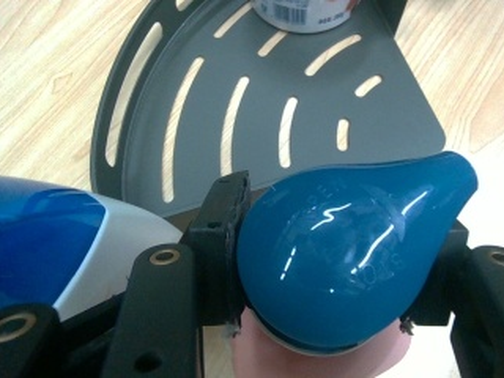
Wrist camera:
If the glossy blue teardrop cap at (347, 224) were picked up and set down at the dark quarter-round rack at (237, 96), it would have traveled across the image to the left.
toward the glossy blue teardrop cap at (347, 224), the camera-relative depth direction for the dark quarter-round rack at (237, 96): closer
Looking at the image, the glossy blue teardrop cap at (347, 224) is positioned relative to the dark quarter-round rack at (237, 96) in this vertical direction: down.
